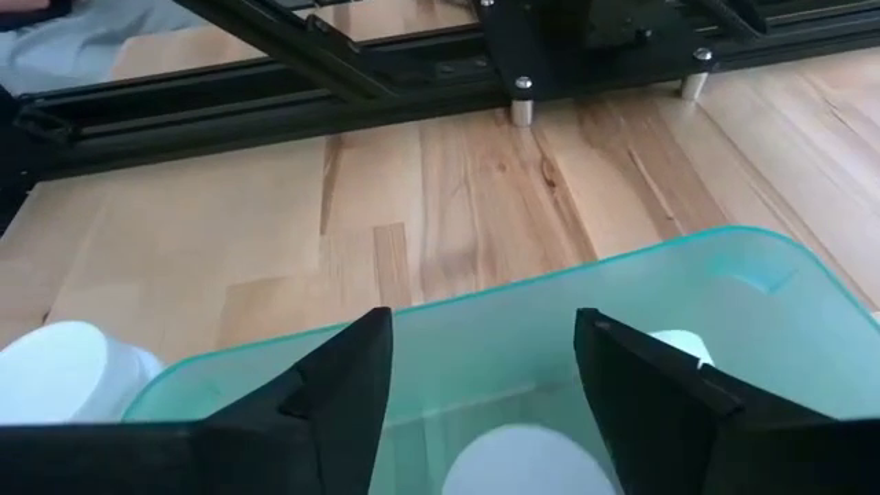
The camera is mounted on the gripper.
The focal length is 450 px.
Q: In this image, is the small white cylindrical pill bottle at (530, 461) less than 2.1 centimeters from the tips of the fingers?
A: no
